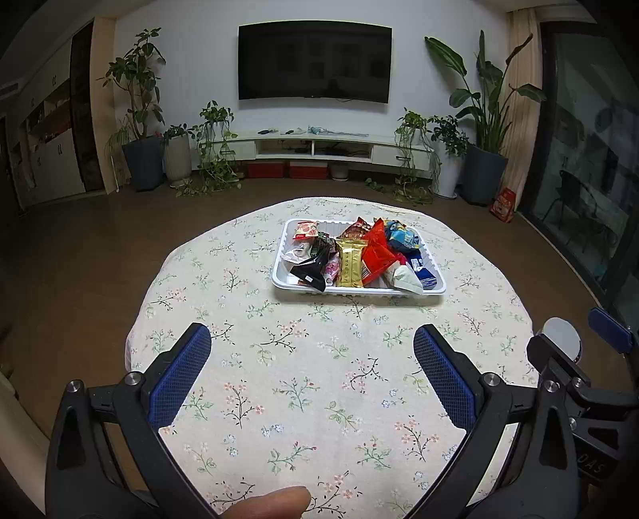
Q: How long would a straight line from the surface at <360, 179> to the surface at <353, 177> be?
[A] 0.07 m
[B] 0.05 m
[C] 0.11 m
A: A
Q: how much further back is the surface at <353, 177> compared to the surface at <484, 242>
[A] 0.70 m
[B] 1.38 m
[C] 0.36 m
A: A
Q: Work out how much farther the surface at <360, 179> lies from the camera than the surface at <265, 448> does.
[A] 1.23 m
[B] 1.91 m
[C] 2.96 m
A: B
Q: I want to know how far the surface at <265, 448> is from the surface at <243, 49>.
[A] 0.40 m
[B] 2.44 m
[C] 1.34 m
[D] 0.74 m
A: B
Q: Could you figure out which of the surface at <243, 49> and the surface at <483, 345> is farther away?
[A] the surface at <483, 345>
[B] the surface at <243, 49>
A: B
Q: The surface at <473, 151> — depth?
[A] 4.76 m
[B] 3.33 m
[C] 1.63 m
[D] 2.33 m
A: C
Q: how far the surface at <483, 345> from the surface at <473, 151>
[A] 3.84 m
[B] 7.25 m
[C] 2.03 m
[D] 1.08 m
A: C
